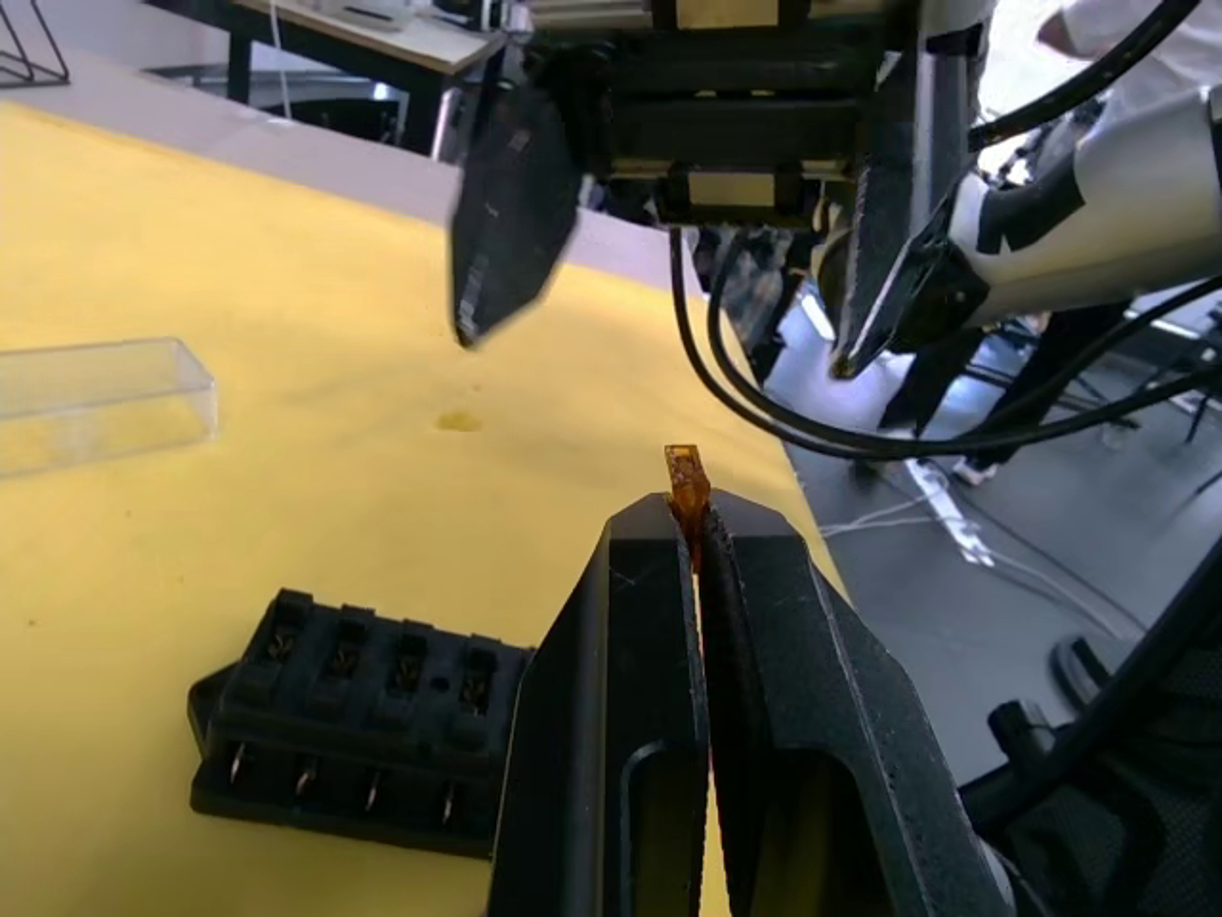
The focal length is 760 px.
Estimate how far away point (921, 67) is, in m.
0.128
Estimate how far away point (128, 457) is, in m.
0.249
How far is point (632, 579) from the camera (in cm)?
7.4
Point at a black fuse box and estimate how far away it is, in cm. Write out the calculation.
Location: (358, 725)
Edge pixels: (328, 831), (372, 612)
Apparent size = √((372 − 328)² + (831 − 612)²) = 223 px
Actual size ≈ 4.9 cm
Depth = focal length × actual size ÷ apparent size = 760 × 4.9 ÷ 223 = 16.7 cm
